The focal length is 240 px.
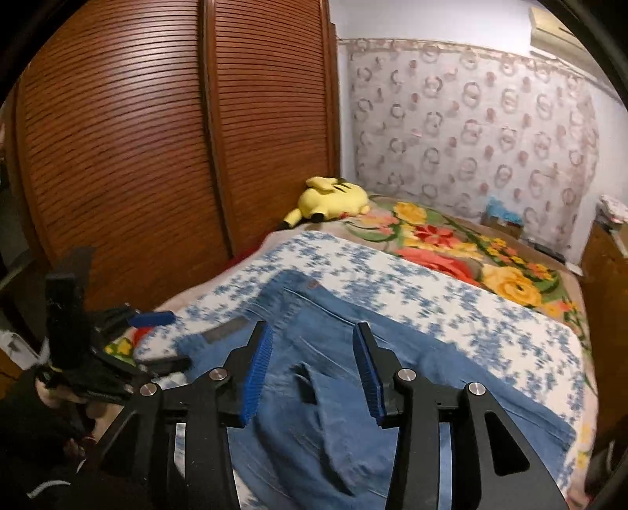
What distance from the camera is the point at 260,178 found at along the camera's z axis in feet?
3.024

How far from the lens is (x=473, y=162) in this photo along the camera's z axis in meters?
1.481

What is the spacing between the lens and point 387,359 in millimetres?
88

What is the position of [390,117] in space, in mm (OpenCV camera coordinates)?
(672, -1289, 1695)

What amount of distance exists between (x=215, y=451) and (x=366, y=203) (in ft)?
4.233

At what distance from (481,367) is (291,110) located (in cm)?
110.7

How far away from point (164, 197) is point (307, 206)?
653 millimetres

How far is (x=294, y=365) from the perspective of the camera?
30.5 centimetres

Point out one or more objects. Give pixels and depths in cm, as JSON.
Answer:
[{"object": "jeans", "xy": [334, 412], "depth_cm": 24.6}, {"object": "bright flowered blanket", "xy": [451, 243], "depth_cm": 104.5}]

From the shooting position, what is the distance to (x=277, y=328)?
36.6 centimetres

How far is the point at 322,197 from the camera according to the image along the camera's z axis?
3.618ft

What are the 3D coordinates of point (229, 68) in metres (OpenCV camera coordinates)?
(-0.285, -0.705, 0.599)

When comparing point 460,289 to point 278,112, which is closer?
point 460,289

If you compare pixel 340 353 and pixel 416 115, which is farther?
pixel 416 115

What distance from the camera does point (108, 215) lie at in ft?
1.688

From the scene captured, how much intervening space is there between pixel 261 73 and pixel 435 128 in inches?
58.64

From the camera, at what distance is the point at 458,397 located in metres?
0.067

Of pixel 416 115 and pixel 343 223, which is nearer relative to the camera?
pixel 343 223
